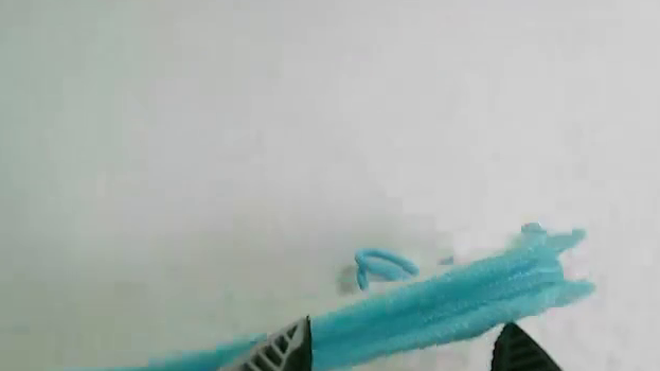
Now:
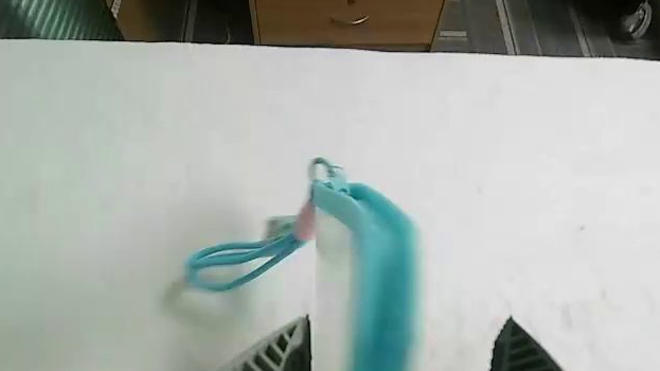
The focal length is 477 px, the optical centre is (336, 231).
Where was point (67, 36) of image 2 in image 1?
out of view
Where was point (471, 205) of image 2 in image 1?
[458, 155]
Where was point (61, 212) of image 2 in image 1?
out of view
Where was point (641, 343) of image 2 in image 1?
[648, 308]
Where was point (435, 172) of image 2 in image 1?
[416, 117]
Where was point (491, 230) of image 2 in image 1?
[480, 185]
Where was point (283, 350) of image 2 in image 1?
on the gripper
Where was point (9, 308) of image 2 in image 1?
out of view
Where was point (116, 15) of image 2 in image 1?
out of view
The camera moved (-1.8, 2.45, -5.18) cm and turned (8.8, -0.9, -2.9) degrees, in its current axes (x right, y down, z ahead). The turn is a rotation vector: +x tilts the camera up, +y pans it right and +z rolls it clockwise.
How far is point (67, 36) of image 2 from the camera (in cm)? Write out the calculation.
Match in image 1: out of view, so can't triangulate
Depth by eye ≈ 91.7 cm
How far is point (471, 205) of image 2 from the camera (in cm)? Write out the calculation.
Match in image 1: (458, 155)
Lens distortion: small
With the camera's turn undone = (458, 155) rotated by (-8.8, 0.9, 2.9) degrees = (466, 235)
Shift in y = 235 - 205 = 30 px
Pixels from centre = 235 - 231 = 4 px
Depth = (focal length · move down - pixels from centre · move ahead) / shift = (477 · 2.45 - 4 · (-5.18)) / 30 = (1168.65 - (-20.72)) / 30 = 1189.37 / 30 = 39.6 cm
